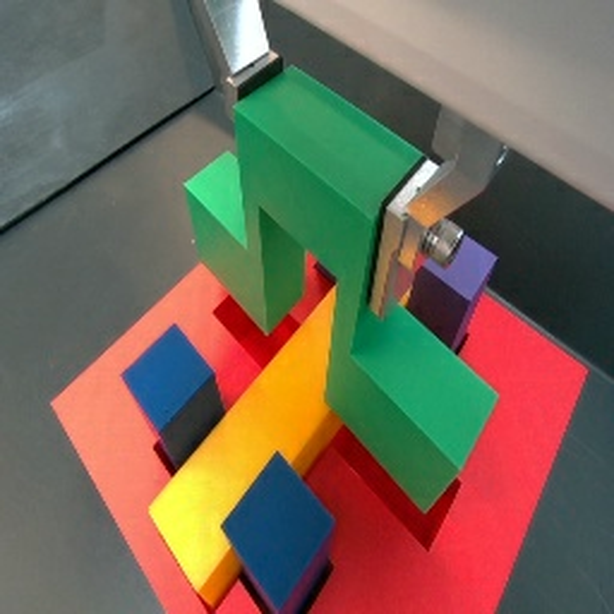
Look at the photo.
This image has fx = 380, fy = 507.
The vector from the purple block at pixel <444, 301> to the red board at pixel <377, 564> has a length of 0.103 m.
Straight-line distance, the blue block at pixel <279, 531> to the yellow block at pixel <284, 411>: 0.055 m.
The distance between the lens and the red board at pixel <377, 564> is 0.177 m.
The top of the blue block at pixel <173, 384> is 0.108 m above the work surface.
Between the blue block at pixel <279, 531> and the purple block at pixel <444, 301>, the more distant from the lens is the purple block.
